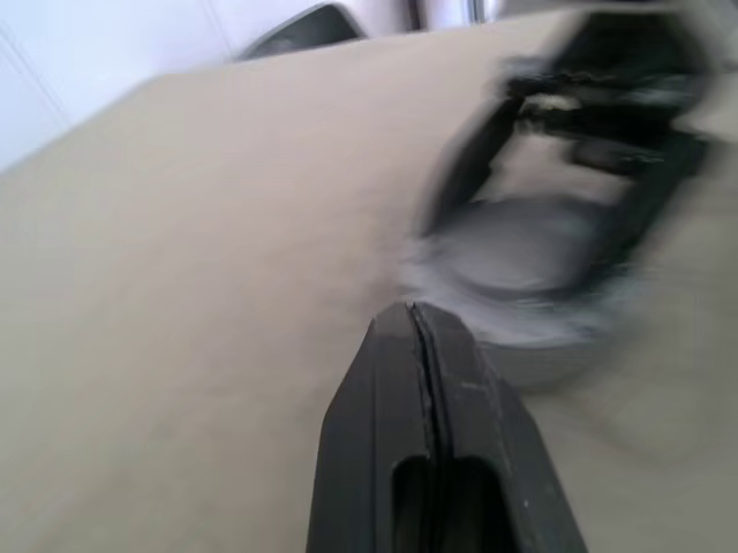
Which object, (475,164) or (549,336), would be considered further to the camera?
(475,164)

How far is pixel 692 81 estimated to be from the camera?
156mm

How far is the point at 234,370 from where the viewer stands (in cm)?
20.6

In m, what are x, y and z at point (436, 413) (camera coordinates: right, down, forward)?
(0.009, 0.019, 0.063)

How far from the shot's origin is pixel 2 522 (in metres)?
0.177

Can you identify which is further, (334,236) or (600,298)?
(334,236)

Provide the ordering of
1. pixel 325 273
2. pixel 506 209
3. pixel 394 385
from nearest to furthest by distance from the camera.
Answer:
pixel 394 385 < pixel 506 209 < pixel 325 273

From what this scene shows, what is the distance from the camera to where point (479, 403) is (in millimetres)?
64

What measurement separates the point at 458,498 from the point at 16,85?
735 millimetres

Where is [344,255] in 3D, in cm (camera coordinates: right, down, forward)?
(-1.4, -1.3, 25.3)

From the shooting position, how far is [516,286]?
6.34 inches

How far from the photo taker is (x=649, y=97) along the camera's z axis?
6.34 inches

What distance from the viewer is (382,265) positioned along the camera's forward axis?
0.783 ft

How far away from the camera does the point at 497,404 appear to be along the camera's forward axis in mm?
65

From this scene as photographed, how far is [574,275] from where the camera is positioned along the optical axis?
15.5 cm

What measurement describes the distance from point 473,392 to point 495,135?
158 millimetres

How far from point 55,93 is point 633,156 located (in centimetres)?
71.3

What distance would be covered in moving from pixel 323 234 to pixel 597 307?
16.4 centimetres

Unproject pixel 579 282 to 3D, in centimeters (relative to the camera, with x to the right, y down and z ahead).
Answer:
(7.1, 0.1, 15.1)

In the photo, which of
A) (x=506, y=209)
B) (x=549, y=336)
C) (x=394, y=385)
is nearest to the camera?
(x=394, y=385)

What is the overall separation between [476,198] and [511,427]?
0.515ft

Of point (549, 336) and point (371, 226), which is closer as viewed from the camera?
point (549, 336)

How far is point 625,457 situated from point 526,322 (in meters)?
0.052
